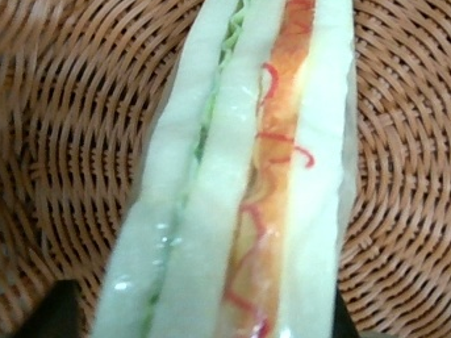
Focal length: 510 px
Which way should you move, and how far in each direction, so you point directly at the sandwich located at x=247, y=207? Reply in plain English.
Relative to where the gripper currently aims, the sandwich located at x=247, y=207 lies 0.4 inches right and 1.6 inches up.
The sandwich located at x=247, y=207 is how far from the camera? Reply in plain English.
In this image, the depth of the sandwich located at x=247, y=207 is roughly 5.0 inches.
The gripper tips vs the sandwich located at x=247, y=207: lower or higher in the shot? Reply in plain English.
In the shot, the gripper tips appear lower than the sandwich located at x=247, y=207.
